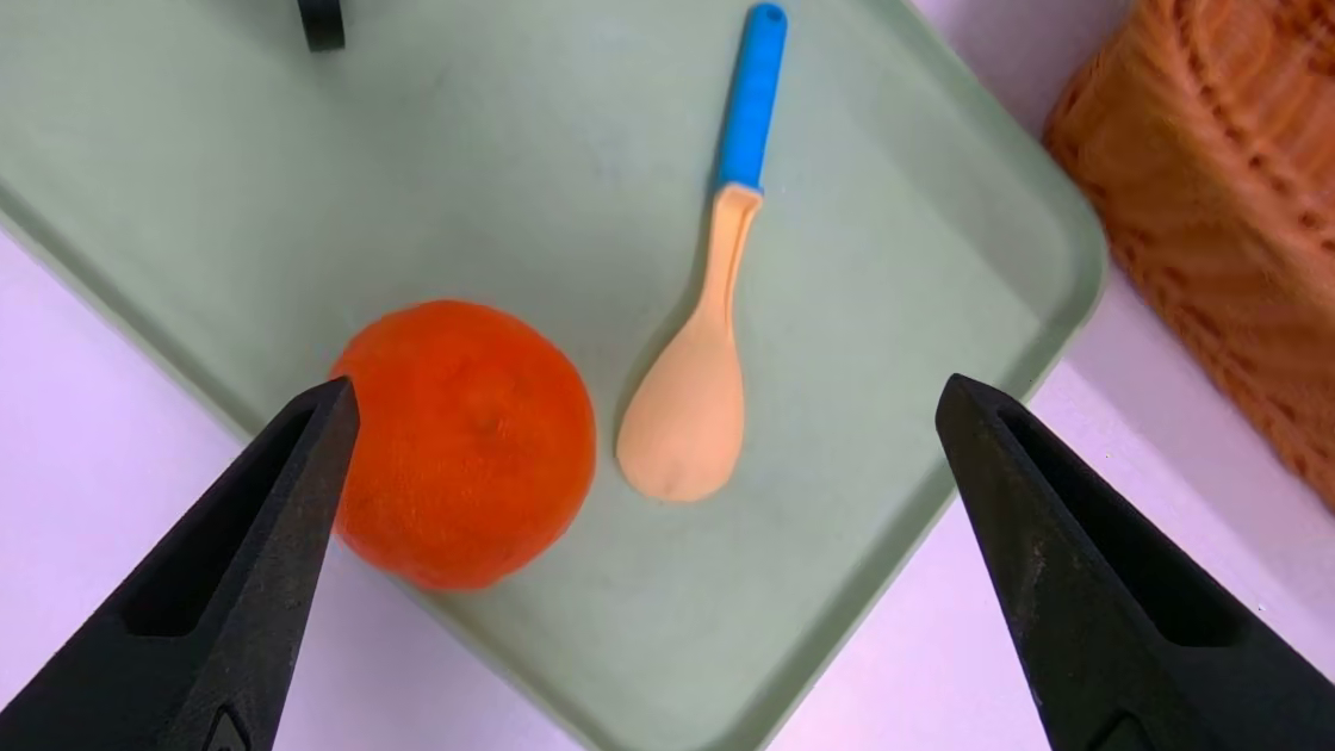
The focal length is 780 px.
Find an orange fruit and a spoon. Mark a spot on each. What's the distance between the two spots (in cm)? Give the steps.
Orange fruit: pixel (469, 480), depth ≈ 16.8 cm
Spoon: pixel (685, 415), depth ≈ 24.7 cm
Gap in the image plane ≈ 6.0 cm
Depth gap = 24.7 - 16.8 = 7.9 cm
Distance = sqrt(gap in the image plane^2 + depth gap^2) = sqrt(6.0^2 + 7.9^2) = 9.9 cm
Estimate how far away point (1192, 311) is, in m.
0.29
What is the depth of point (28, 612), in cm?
21.5
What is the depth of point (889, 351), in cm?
27.7
